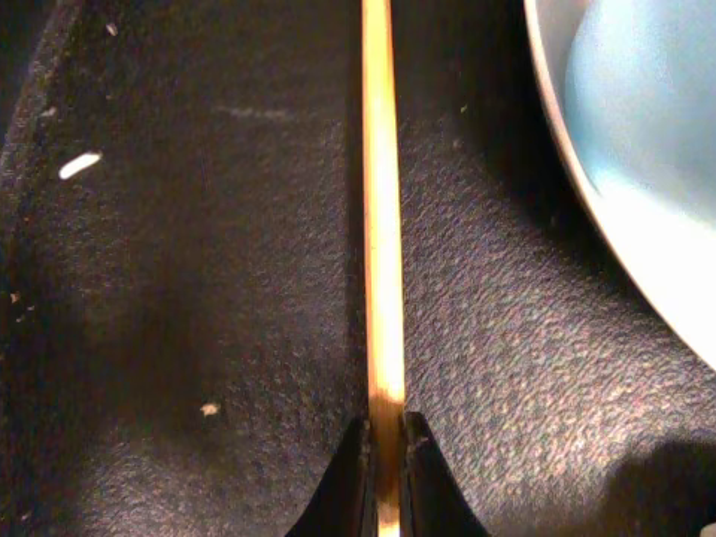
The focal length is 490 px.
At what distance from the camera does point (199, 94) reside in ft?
0.325

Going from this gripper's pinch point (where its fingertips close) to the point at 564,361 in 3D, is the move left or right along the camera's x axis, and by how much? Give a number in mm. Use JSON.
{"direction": "right", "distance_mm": 38}

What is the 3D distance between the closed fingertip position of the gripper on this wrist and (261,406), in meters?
0.027

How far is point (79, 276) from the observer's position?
10.0 cm

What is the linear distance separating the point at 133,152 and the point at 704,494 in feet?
0.464

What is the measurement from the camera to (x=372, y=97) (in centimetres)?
9.6

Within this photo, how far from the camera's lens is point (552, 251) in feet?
0.326

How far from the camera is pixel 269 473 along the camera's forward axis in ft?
0.335

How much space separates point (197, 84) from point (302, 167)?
26 millimetres

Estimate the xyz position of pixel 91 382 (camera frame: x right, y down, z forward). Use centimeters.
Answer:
(-5.3, 2.3, 10.1)

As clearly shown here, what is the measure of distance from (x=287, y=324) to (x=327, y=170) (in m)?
0.032

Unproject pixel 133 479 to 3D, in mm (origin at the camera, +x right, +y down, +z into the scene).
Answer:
(-46, 43, 102)

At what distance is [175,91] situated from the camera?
0.099 m

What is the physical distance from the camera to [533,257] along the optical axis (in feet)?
0.327

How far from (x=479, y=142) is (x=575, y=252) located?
0.031 m

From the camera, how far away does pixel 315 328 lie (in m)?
0.101

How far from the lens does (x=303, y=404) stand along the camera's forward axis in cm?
10.1

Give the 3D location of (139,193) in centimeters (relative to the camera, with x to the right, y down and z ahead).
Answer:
(-4.3, -1.5, 10.0)

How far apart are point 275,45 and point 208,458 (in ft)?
0.280

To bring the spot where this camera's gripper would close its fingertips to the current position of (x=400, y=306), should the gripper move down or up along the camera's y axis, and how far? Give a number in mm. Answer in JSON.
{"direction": "up", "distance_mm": 26}

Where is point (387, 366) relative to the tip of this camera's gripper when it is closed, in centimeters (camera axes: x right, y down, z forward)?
(0.0, -1.5, 0.0)

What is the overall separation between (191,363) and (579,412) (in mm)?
82
